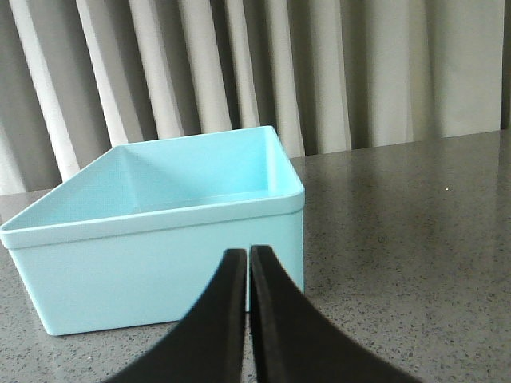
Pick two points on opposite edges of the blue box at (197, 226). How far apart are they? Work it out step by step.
Actual size ≈ 22.2 cm
Edges: (8, 250), (302, 213)
Apparent size = √((302 − 8)² + (250 − 213)²) = 296 px
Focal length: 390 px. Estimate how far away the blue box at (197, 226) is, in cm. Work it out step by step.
Depth = focal length × actual size / apparent size = 390 × 22.2 / 296 = 29.2 cm
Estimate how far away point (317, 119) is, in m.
0.78
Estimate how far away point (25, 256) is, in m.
0.30
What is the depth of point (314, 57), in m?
0.74
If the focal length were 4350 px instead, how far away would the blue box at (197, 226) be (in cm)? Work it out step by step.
Depth = focal length × actual size / apparent size = 4350 × 22.2 / 296 = 326.2 cm
